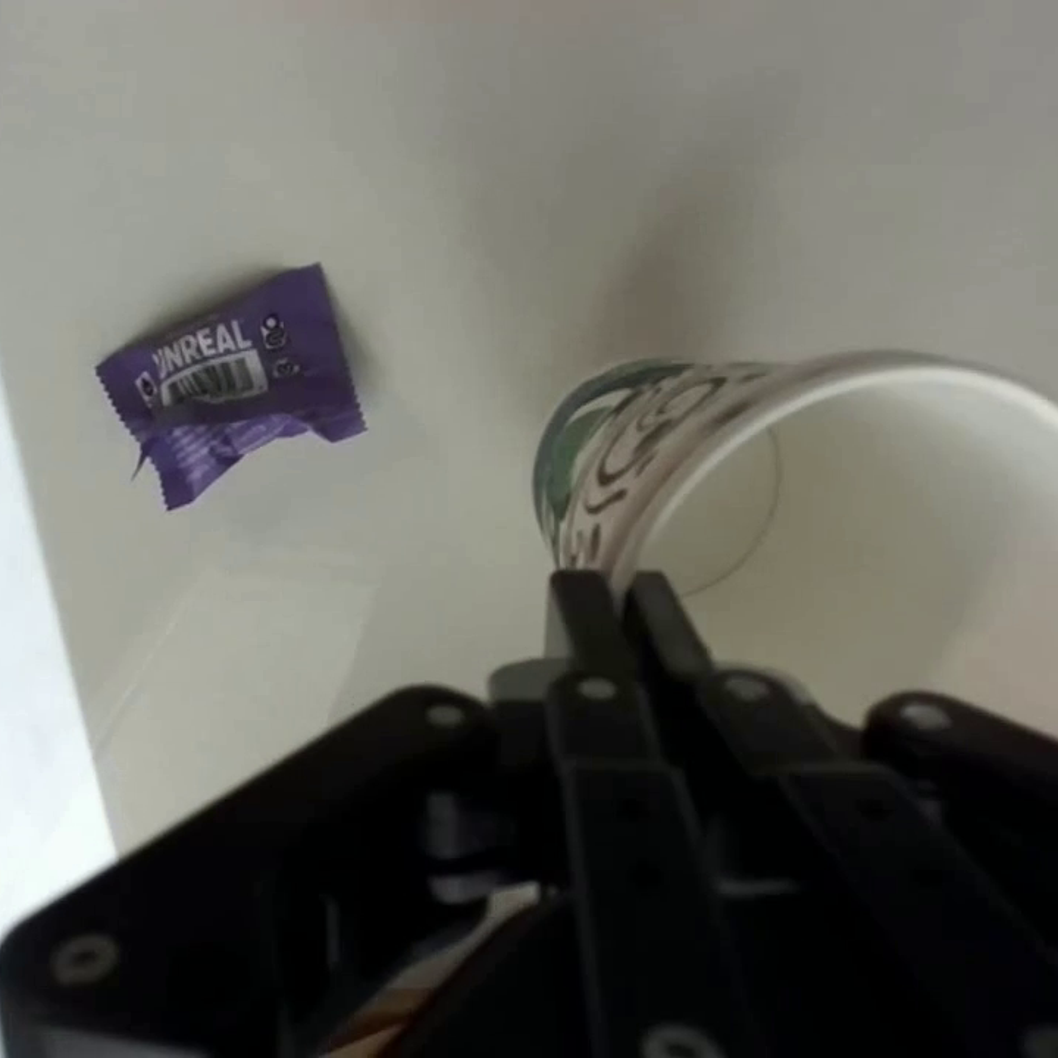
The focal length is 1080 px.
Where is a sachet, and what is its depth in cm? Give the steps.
Location: (232, 382)
Endpoints: (128, 431), (342, 342)
Size in the image = sqrt((342 - 128)^2 + (431 - 342)^2) = 232 px
Real size ≈ 6.9 cm
Depth = focal length * real size / size in the image = 1080 * 6.9 / 232 = 32.1 cm
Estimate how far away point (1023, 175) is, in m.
0.267
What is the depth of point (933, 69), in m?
0.260
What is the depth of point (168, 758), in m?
0.377
